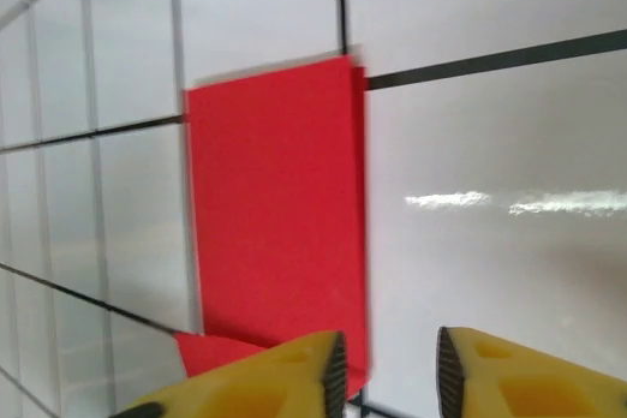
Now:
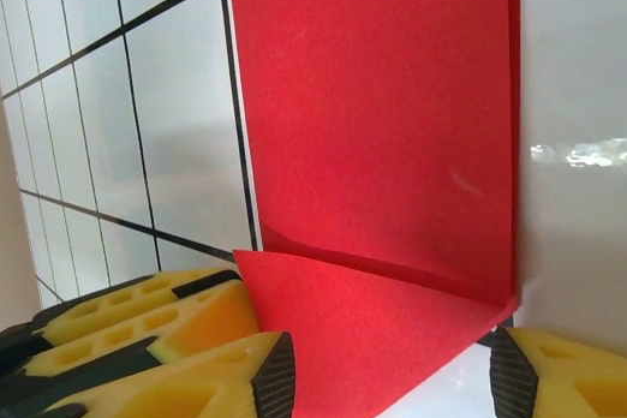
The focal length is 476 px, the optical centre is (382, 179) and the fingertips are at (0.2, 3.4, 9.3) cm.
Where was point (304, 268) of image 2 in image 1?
[231, 347]
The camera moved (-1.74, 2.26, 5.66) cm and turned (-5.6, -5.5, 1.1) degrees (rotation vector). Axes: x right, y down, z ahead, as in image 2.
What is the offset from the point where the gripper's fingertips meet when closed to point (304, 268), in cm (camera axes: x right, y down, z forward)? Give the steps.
In image 1: (231, 347)
Lens distortion: small, but the point shifts too little to triangulate reliably
Depth by eye ≈ 13.8 cm
Right of the camera = (x - centre x) × depth / focal length = (304 - 382) × 13.8 / 476 = -2.3 cm
Down from the camera = (y - centre y) × depth / focal length = (268 - 179) × 13.8 / 476 = 2.6 cm
Offset = (right, down, depth) - fingertips = (-2.3, 2.6, 13.8) - (0.2, 3.4, 9.3) = (-2.5, -0.8, 4.5) cm
Between the fingers? no
